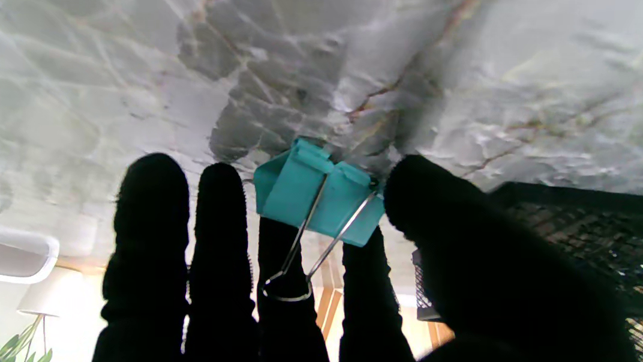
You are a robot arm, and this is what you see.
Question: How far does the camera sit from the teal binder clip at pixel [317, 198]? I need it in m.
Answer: The teal binder clip at pixel [317, 198] sits about 0.117 meters away.

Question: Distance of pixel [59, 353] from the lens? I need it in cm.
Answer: 40.6 centimeters or so.

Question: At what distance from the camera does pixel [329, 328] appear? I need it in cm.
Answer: Roughly 42.7 centimeters.

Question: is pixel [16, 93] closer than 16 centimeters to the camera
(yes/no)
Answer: yes

